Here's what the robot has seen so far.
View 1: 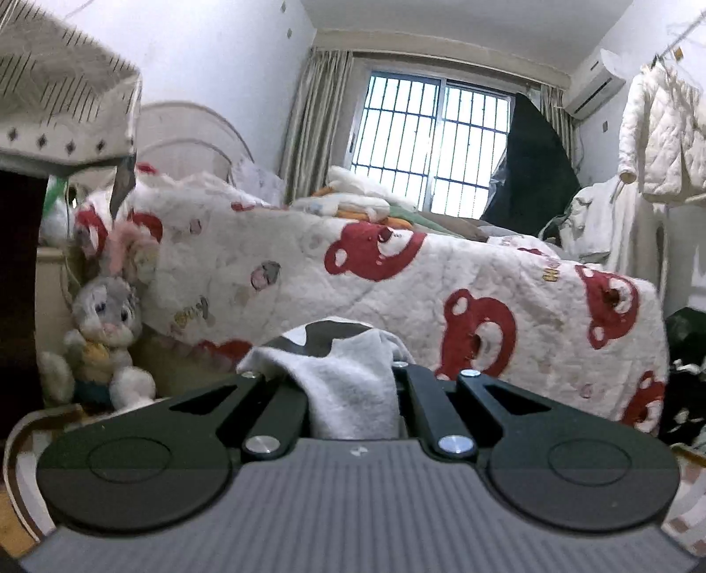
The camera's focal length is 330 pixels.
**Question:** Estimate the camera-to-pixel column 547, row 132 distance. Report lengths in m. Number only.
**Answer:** 2.06

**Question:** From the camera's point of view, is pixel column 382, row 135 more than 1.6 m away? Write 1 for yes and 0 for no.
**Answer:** 1

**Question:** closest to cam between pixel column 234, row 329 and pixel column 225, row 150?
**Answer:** pixel column 234, row 329

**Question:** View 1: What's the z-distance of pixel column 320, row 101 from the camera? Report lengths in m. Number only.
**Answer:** 2.55

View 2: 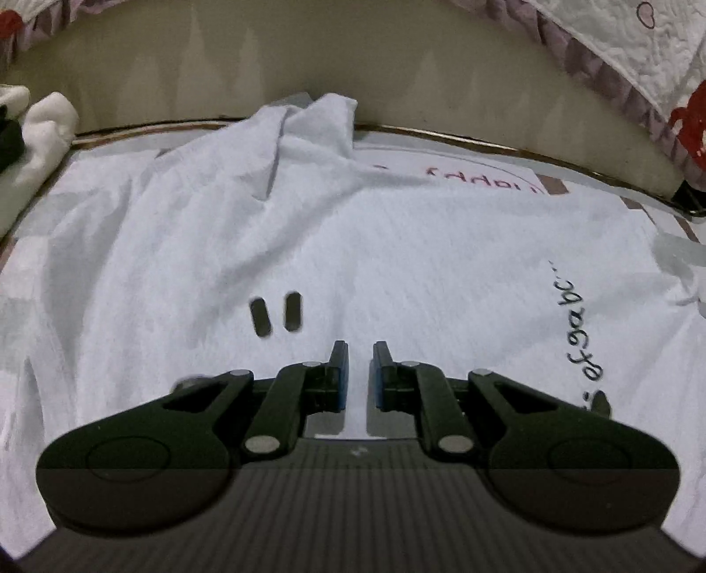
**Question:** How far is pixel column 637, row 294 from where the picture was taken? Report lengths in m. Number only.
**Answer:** 0.24

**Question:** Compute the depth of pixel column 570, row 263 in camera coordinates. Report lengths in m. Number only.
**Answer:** 0.25

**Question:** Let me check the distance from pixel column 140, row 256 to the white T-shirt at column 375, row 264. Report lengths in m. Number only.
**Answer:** 0.17

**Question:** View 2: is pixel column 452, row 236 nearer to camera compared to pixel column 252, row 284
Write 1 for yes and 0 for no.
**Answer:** 0

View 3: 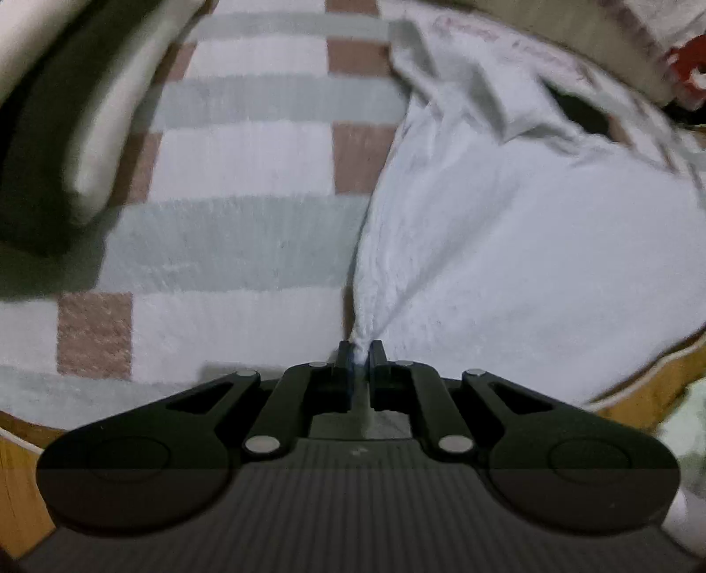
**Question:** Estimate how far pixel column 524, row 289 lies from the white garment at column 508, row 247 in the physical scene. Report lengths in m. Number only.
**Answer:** 0.03

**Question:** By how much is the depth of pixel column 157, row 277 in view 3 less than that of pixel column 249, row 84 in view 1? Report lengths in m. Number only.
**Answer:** 1.61

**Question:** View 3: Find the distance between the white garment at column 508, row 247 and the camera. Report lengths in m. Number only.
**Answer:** 0.22

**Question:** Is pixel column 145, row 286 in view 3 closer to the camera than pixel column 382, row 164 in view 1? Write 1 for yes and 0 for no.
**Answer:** 1

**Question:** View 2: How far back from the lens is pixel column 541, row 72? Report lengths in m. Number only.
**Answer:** 0.29

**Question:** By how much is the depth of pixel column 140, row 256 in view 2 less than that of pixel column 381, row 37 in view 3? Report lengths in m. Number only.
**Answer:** 0.09

